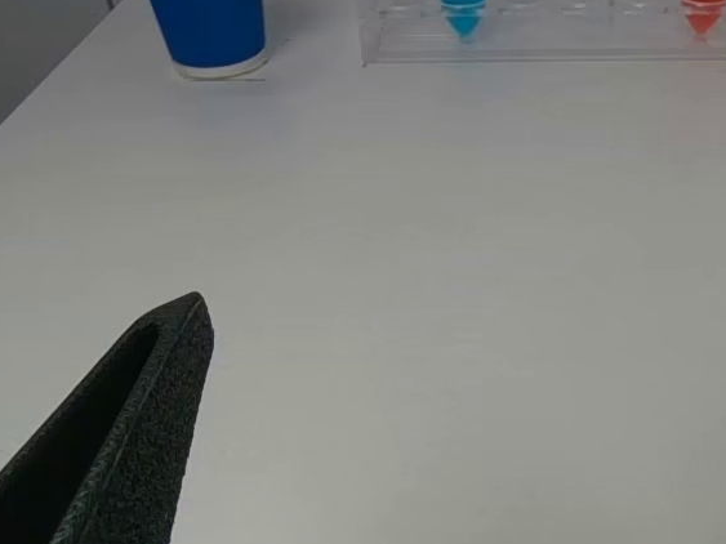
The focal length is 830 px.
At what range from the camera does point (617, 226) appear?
1.215 feet

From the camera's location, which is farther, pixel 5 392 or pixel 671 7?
pixel 671 7

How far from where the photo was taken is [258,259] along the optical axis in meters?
0.38

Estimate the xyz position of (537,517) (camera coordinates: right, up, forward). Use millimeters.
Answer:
(54, -76, 249)

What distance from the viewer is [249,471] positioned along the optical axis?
0.28m

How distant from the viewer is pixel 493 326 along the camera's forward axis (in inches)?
12.74

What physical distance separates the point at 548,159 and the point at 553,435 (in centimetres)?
18.9

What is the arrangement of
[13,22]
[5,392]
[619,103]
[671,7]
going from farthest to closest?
[13,22], [671,7], [619,103], [5,392]

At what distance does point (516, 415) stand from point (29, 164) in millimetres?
316

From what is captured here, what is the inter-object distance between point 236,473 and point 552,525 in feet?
0.35

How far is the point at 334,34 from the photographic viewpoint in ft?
1.93

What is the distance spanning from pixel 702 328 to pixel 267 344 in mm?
170

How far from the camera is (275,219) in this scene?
403mm

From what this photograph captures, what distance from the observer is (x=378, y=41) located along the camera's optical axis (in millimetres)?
547

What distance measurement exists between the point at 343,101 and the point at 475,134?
0.292ft

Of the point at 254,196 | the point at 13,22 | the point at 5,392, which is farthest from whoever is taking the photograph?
the point at 13,22

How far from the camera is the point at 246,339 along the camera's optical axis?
13.19 inches

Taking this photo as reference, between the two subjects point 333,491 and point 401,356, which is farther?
point 401,356

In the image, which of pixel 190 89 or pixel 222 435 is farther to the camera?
pixel 190 89

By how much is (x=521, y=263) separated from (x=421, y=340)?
0.06m

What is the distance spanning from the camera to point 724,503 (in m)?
0.24

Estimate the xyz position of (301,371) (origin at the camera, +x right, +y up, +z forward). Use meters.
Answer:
(-0.022, -0.038, 0.316)

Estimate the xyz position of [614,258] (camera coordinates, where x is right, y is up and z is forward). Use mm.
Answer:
(109, 6, 351)
